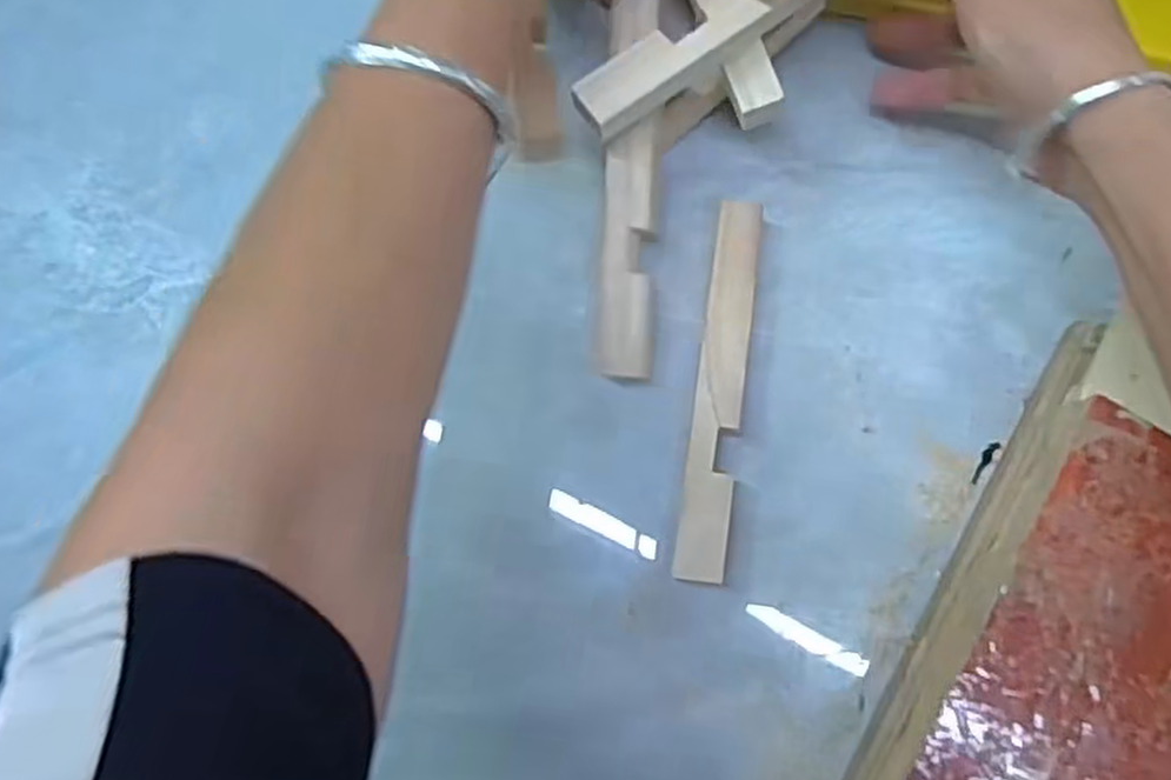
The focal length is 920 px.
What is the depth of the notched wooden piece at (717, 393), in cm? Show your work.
Edges: (744, 201), (696, 585)
Physical size ≈ 15.4 cm
Size in pixels = √((744 − 696)² + (585 − 201)²) = 387 px
Depth = focal length × physical size / size in pixels = 920 × 15.4 / 387 = 36.6 cm
